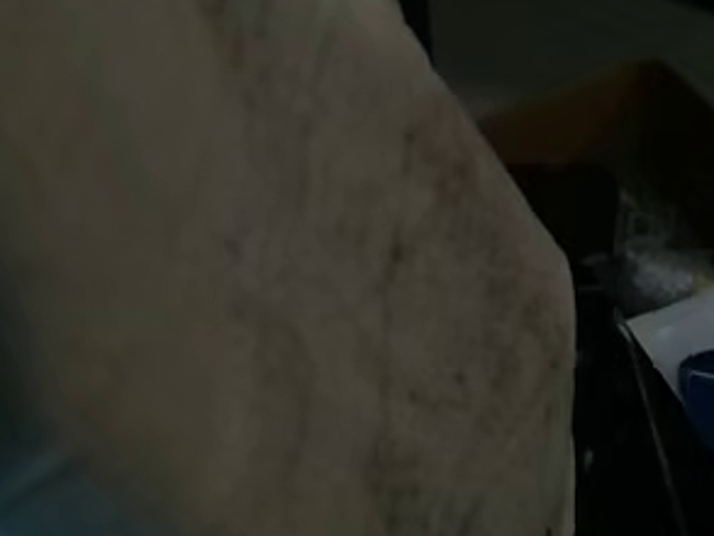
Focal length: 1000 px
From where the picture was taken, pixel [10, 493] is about 6.4 centimeters away.
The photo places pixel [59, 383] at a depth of 6.3 centimeters.
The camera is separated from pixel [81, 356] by 6.4 centimeters.
